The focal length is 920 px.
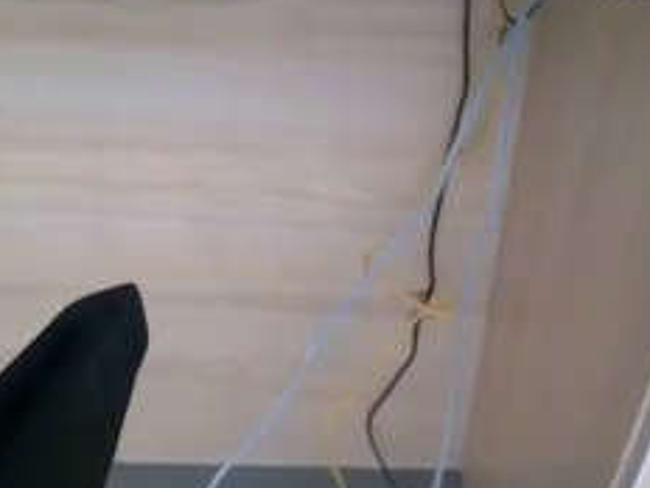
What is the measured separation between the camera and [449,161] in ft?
3.10

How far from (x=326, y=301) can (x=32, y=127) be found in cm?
35.2

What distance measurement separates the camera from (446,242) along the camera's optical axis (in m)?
1.01

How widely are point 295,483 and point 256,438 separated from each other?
80 millimetres

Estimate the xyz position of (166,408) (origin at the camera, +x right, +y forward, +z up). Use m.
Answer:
(-0.197, 1.226, -0.214)

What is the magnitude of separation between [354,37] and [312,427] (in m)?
0.55

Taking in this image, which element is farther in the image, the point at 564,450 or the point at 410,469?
the point at 410,469

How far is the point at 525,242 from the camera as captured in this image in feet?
2.71

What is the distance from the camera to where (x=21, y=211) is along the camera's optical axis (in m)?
1.04

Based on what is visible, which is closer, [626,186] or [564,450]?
[626,186]

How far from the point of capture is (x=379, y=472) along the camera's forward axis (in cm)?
126.1

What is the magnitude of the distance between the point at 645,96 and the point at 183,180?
597 mm

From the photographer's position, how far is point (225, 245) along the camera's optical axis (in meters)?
1.05

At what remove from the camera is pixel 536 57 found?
2.640ft

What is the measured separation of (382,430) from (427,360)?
5.75 inches

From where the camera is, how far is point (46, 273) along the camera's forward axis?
1090 millimetres

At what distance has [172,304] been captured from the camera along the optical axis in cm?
110.9

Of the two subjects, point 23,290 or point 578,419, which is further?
point 23,290

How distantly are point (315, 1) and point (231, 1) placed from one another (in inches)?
2.89

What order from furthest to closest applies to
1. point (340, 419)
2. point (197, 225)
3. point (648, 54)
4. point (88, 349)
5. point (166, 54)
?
point (340, 419)
point (197, 225)
point (166, 54)
point (648, 54)
point (88, 349)

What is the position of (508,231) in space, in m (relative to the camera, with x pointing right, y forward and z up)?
(0.184, 0.924, 0.010)

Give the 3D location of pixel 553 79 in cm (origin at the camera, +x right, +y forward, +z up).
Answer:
(17.7, 72.2, 12.3)

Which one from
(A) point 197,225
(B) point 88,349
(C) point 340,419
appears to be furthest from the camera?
(C) point 340,419
